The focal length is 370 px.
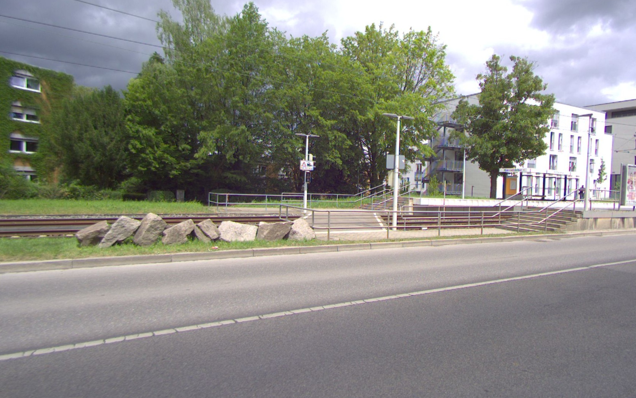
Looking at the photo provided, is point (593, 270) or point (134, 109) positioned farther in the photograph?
point (134, 109)

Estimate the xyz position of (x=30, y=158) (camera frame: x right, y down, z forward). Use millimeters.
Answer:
(-24993, -3382, 32633)

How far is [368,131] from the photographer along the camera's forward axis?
40.4 meters

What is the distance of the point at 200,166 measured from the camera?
31525mm

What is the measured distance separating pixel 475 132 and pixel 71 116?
1256 inches

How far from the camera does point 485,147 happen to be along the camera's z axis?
32996mm

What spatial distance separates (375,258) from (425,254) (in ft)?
5.01

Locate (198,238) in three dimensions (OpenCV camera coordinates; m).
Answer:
(-2.64, 0.84, 8.36)

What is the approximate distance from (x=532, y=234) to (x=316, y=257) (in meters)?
9.30

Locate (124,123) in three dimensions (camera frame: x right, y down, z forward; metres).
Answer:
(-13.74, -5.13, 26.58)

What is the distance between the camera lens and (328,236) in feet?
33.4

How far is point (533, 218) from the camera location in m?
15.7

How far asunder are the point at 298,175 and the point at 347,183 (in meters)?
5.04

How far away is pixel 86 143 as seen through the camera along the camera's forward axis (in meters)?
25.4

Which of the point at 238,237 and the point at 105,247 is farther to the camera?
the point at 238,237

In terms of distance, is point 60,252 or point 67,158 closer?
point 60,252

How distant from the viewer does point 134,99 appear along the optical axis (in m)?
27.9

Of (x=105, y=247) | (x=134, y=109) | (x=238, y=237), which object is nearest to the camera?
(x=105, y=247)

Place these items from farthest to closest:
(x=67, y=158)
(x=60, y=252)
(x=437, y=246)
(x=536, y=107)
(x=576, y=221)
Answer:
(x=536, y=107) → (x=67, y=158) → (x=576, y=221) → (x=437, y=246) → (x=60, y=252)

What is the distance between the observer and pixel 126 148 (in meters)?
27.3

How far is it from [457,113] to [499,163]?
6143mm

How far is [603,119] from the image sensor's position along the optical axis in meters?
71.1

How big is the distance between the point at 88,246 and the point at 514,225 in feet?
50.3
